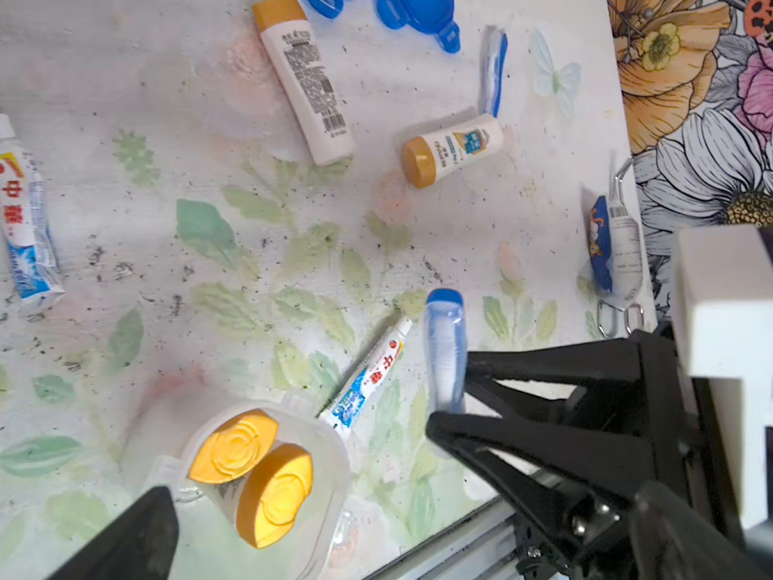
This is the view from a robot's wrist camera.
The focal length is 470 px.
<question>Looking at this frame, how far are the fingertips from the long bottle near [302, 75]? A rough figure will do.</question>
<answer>319 millimetres.</answer>
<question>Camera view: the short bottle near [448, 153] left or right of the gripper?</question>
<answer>Right.</answer>
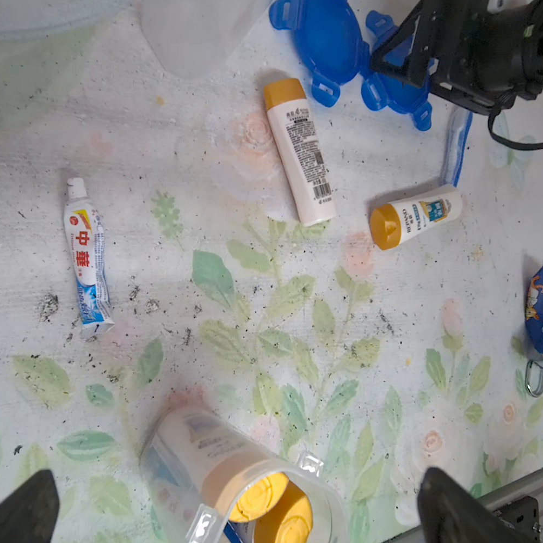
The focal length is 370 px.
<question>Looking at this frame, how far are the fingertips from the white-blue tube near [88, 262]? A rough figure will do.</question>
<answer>193 millimetres.</answer>
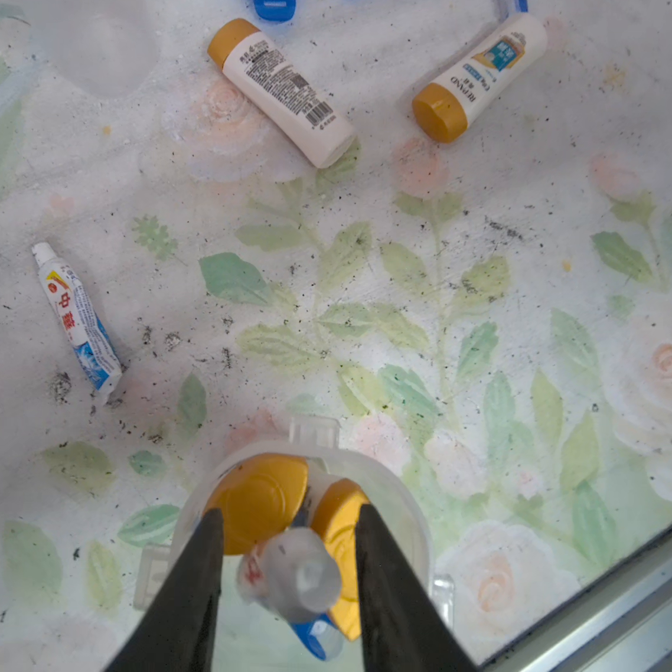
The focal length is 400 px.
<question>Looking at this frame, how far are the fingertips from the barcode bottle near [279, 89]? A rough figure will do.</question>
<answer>261 millimetres.</answer>
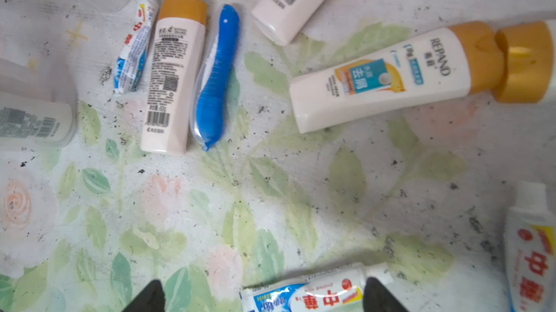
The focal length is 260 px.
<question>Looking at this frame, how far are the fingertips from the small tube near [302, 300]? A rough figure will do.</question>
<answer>90 millimetres.</answer>
